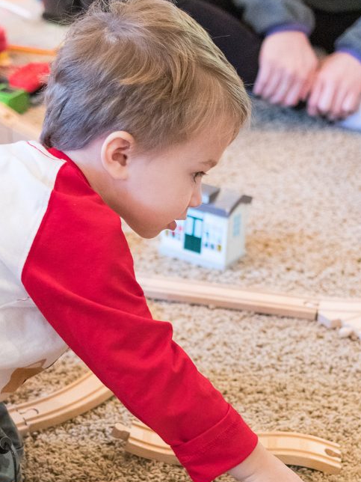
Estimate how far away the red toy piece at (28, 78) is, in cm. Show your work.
Endpoints: (7, 78), (48, 78)
Real span ≈ 6.0 cm
Span in the image = 48 − 7 = 41 px
Focal length ≈ 1900 px
Distance from the camera = focal length × real span ÷ span in the image = 1900 × 6.0 ÷ 41 = 278.0 cm
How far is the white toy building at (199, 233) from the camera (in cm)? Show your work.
Endpoints: (163, 232), (243, 254)
Real span ≈ 8.8 cm
Span in the image = √((243 − 163)² + (254 − 232)²) = 83 px
Distance from the camera = focal length × real span ÷ span in the image = 1900 × 8.8 ÷ 83 = 201.4 cm
